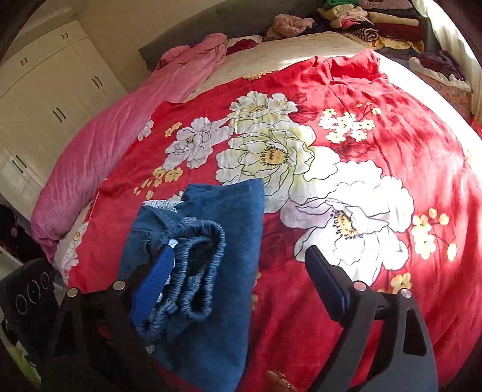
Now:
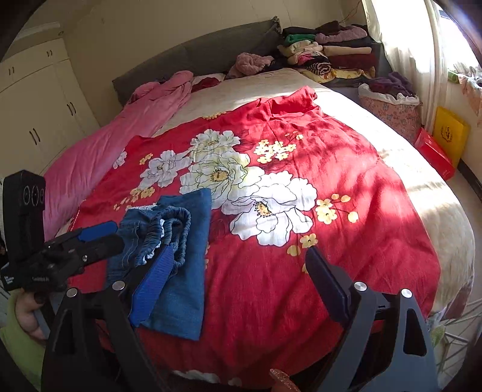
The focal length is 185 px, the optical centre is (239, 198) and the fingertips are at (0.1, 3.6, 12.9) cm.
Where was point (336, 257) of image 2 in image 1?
[426, 313]
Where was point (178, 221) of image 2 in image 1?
[204, 239]
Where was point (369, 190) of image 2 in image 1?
[466, 211]
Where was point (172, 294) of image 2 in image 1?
[204, 345]
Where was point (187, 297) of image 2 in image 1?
[224, 351]
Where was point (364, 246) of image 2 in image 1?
[457, 301]
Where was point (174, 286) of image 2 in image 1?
[206, 335]
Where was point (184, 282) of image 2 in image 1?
[219, 332]
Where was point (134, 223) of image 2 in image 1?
[146, 233]
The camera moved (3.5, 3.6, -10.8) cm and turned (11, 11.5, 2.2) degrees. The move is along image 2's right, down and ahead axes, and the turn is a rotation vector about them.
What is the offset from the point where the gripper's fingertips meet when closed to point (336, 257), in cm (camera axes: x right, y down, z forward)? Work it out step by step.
In image 1: (426, 313)
Lens distortion: too large to triangulate
Depth by eye ≈ 18.7 cm
Right of the camera ≈ 11.4 cm
Down from the camera ≈ 6.9 cm
Offset = (right, down, depth) - fingertips = (11.4, 6.9, 18.7) - (0.1, 3.6, 12.9) = (11.3, 3.3, 5.8) cm
Between the fingers? no
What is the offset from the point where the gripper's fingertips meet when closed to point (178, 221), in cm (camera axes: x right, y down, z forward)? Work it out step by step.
In image 1: (204, 239)
Lens distortion: small
Corrected for the turn = (204, 239) rotated by (-11, -11.5, -2.2) degrees = (162, 285)
Shift in y = 285 - 221 = 64 px
Pixels from centre = 285 - 198 = 87 px
Depth = (focal length * move down - pixels from centre * move ahead) / shift = (185 * 3.6 - 87 * (-10.8)) / 64 = (666 - (-939.6)) / 64 = 1605.6 / 64 = 25.1 cm
Right of the camera ≈ -8.7 cm
Down from the camera ≈ 3.2 cm
Offset = (right, down, depth) - fingertips = (-8.7, 3.2, 25.1) - (0.1, 3.6, 12.9) = (-8.8, -0.4, 12.2) cm
Between the fingers? no
